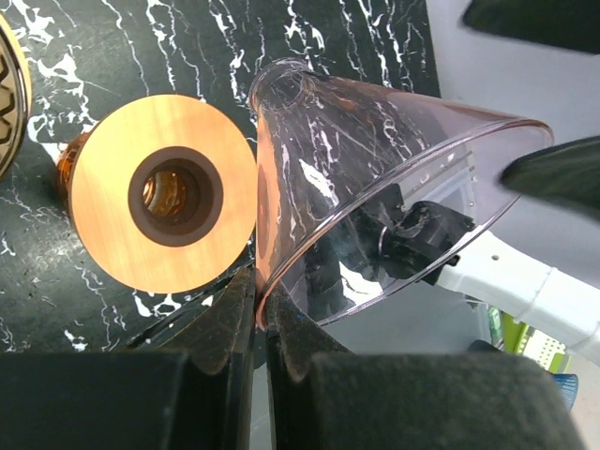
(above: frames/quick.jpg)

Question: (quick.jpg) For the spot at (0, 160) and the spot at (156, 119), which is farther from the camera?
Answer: The spot at (156, 119)

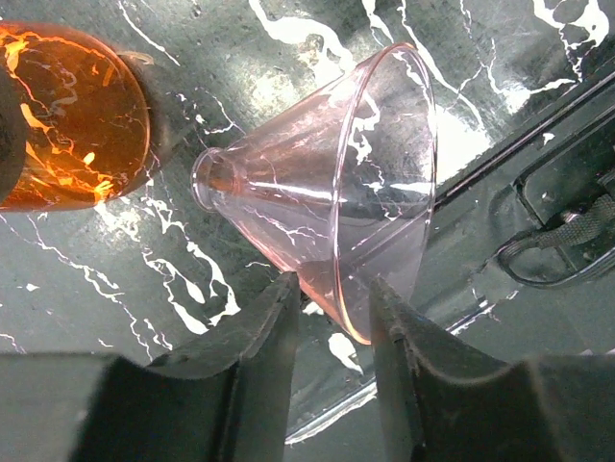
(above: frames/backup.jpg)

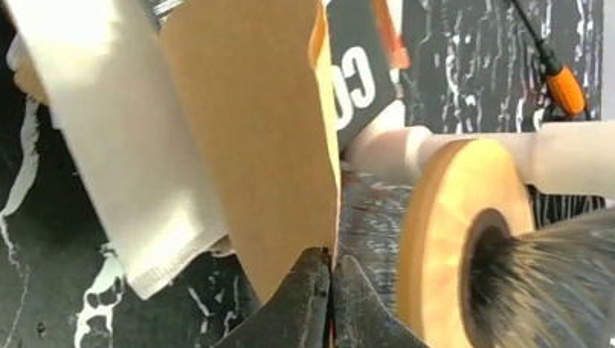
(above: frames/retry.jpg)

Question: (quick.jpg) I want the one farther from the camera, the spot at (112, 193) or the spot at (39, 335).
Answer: The spot at (39, 335)

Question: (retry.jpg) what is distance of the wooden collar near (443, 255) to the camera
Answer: ~0.241 meters

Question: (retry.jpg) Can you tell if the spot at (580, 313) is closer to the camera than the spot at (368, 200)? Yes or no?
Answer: Yes

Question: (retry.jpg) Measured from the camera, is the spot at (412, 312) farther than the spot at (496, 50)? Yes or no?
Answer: No

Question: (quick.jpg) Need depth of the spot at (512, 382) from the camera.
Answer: ~0.034 meters

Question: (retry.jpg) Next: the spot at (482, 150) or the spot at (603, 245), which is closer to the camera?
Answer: The spot at (603, 245)

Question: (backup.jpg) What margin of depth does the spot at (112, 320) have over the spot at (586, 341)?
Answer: ~0.033 meters

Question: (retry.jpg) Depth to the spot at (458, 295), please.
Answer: ~0.250 meters

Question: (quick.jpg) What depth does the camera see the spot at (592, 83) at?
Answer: ~0.535 meters

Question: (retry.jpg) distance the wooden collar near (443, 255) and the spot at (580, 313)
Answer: ~0.053 meters

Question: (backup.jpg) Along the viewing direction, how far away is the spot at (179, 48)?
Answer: ~0.211 meters

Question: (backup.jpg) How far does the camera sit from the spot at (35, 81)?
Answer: ~0.147 meters

